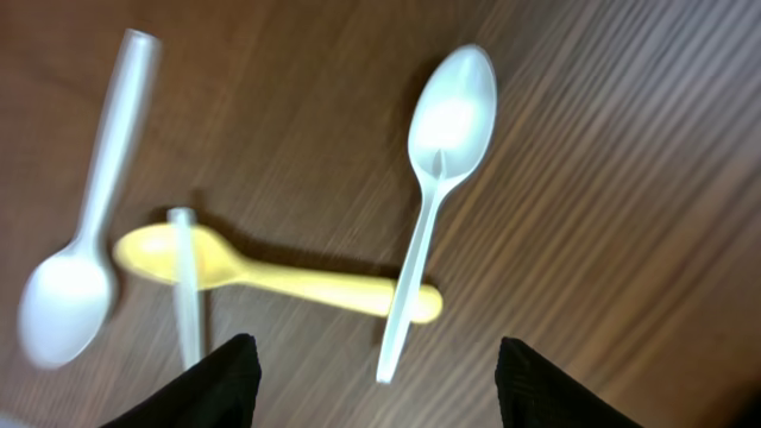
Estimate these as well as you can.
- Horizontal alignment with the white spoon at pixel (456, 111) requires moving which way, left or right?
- Should be right.
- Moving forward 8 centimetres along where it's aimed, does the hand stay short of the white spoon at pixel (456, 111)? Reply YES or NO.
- YES
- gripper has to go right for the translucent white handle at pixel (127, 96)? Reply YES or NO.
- NO
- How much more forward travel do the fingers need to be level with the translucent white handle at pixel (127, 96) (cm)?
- Still 10.9 centimetres.
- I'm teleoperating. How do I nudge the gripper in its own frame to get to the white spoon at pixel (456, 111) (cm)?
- Shift 3.5 centimetres right, 4.1 centimetres up and 10.4 centimetres forward.
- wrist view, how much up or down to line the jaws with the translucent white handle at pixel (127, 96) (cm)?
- About 4.7 centimetres up.
